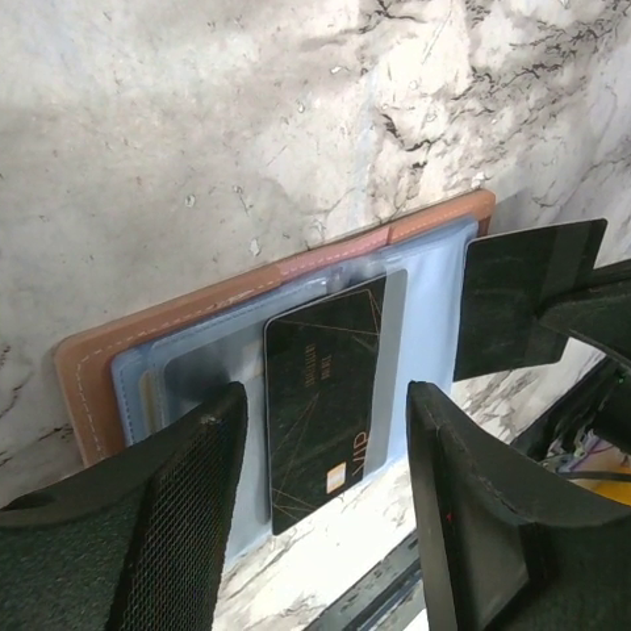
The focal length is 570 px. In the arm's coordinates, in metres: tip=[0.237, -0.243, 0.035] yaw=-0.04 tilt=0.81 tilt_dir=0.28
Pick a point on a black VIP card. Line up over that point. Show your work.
Black VIP card: pixel (318, 338)
Spot straight below the gripper: (281, 361)
Error right in the image ≈ 0.014 m
Error up in the image ≈ 0.001 m
Image right, in the arm's axes = (cos(yaw), sin(yaw)) = (cos(-0.04), sin(-0.04)) = (0.999, -0.040)
Image up, in the arm's axes = (-sin(yaw), cos(yaw)) = (0.040, 0.999)
Move = error right × image right + error up × image up = 0.014 × (0.999, -0.040) + 0.001 × (0.040, 0.999) = (0.014, 0.000) m
Target = tip + move = (0.237, -0.243) + (0.014, 0.000) = (0.251, -0.243) m
Length of the move = √(0.014² + 0.000²) = 0.014 m
Lined up before moving (within 0.02 m)? 0.014 < 0.02, so yes
